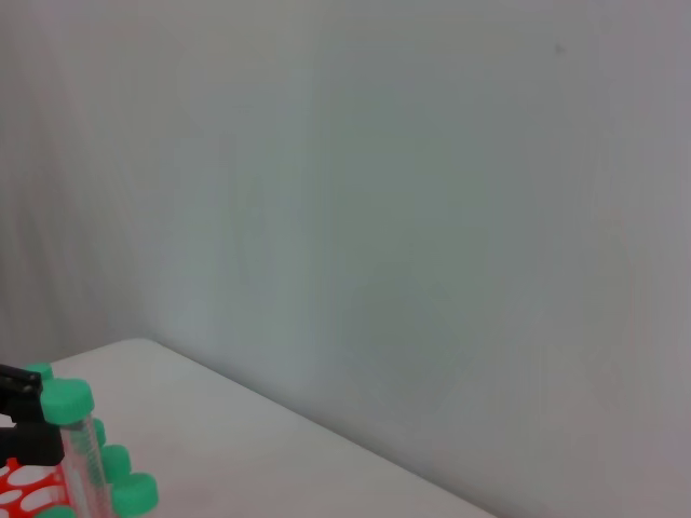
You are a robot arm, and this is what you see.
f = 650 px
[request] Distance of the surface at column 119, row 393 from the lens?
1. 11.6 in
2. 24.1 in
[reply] 2
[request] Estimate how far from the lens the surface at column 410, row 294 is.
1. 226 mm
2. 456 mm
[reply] 2
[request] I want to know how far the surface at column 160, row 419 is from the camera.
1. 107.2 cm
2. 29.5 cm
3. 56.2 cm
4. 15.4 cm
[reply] 3
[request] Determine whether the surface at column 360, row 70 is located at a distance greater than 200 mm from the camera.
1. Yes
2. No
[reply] 1
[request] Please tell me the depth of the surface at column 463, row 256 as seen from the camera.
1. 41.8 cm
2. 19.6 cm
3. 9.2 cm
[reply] 1
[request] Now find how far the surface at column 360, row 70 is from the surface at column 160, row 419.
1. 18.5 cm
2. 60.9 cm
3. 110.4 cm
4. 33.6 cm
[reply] 4
